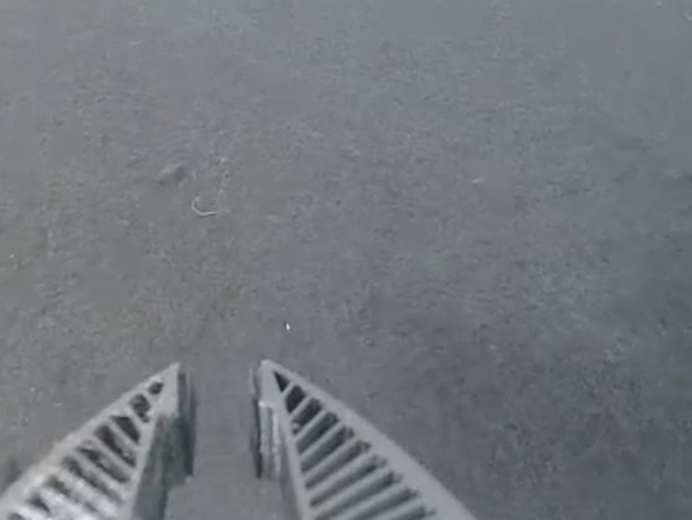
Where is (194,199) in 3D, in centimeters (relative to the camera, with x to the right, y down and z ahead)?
(-5.4, -2.2, 26.6)

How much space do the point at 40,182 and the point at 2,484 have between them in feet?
0.393

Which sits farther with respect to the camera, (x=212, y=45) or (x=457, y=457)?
(x=212, y=45)

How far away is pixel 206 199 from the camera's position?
0.871 feet

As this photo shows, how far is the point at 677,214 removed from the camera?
0.788 ft

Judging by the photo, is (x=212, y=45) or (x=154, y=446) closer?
(x=154, y=446)

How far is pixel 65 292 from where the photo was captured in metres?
0.249

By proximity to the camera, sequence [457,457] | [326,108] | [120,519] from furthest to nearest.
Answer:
[326,108] > [457,457] > [120,519]

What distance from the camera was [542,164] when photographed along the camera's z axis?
0.844 ft

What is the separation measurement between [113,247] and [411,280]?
0.343 ft

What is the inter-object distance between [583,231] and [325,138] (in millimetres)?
94

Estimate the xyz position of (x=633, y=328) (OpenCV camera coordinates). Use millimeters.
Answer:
(79, 19, 219)

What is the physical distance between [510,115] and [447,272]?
0.069 metres

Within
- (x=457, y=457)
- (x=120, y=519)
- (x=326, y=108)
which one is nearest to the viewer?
(x=120, y=519)

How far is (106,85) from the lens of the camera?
0.308 meters

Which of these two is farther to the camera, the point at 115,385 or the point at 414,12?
the point at 414,12

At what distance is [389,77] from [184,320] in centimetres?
12.3

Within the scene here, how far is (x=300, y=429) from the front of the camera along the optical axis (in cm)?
11.8

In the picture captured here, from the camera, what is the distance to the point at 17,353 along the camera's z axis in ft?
0.775

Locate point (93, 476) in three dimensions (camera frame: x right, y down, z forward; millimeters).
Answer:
(-35, 30, 101)

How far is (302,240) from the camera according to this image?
250mm

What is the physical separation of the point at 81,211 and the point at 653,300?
191 mm

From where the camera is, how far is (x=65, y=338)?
23.7 cm
